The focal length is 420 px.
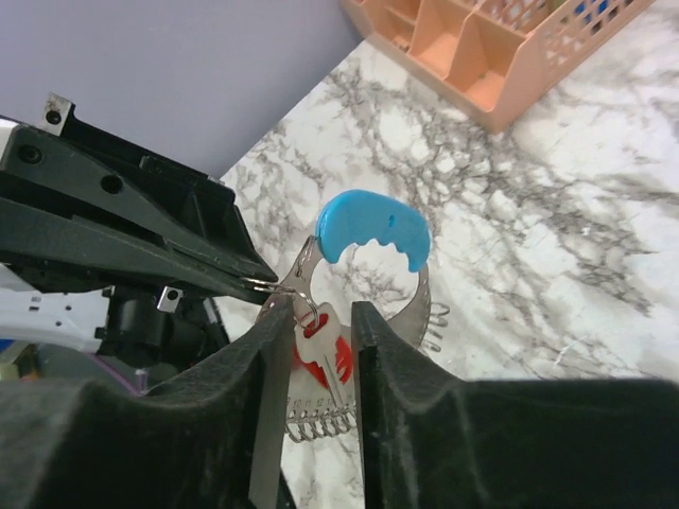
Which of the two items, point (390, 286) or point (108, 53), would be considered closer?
point (390, 286)

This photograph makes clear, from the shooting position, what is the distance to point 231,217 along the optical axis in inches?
8.69

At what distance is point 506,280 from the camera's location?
0.41 metres

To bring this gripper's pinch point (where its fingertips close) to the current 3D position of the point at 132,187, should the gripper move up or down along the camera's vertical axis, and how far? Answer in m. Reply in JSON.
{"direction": "up", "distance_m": 0.047}

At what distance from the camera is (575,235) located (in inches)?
15.62

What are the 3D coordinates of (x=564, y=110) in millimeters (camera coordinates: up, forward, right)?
(158, 449, 243)

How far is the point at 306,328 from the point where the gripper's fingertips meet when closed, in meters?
0.03

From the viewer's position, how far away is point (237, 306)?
22.82 inches

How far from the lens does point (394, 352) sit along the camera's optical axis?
3.74 inches

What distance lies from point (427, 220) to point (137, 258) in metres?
0.37

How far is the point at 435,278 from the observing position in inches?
17.76

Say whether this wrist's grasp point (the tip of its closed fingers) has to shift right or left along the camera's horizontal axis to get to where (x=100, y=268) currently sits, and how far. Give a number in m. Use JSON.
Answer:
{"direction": "left", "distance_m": 0.094}

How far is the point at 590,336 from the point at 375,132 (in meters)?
0.36

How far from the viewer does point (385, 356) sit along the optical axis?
9.2 centimetres

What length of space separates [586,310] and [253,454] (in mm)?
372

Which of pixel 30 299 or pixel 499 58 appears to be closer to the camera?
pixel 30 299

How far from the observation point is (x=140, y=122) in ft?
2.06

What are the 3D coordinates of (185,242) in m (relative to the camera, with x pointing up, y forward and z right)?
(0.006, 0.173, -0.065)

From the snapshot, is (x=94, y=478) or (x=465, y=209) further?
(x=465, y=209)

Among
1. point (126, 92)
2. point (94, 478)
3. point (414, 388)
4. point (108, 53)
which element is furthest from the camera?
point (126, 92)

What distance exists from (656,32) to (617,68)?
0.166 feet

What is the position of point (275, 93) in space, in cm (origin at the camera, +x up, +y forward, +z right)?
(27.2, 69.5, -11.0)

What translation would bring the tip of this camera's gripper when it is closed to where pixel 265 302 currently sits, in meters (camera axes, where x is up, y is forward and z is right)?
(0.000, 0.020, -0.024)

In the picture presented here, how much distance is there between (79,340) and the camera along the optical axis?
1.439 ft

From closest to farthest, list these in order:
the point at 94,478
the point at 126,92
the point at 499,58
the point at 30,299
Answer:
the point at 94,478 < the point at 30,299 < the point at 499,58 < the point at 126,92

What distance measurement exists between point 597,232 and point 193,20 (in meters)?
0.57

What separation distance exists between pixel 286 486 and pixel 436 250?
0.30 meters
